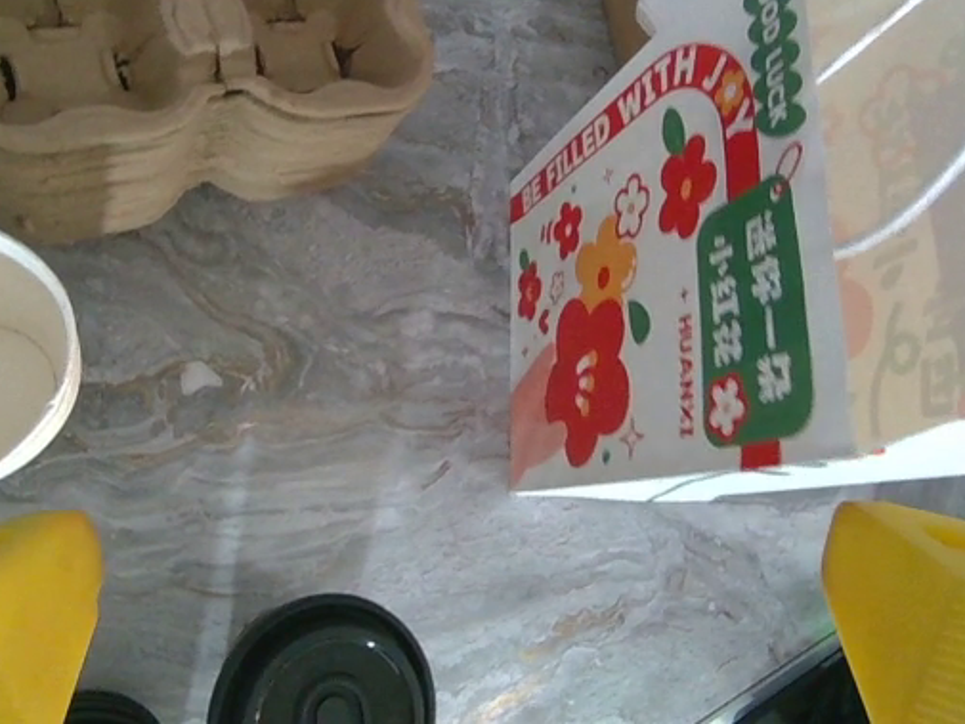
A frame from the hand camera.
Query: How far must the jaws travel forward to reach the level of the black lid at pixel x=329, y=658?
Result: That'd be 12.4 cm.
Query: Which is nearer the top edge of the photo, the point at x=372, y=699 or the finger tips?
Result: The finger tips are nearer the top of the photo than the point at x=372, y=699.
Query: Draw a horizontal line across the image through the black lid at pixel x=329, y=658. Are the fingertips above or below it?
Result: The fingertips appear above the black lid at pixel x=329, y=658 in the image.
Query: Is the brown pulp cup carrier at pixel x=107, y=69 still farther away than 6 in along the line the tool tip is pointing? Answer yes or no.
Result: yes
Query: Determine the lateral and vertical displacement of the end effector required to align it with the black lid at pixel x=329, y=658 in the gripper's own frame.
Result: You'd move 4.8 cm left and 18.7 cm down.
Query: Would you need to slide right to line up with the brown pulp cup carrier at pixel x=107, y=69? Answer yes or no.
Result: no
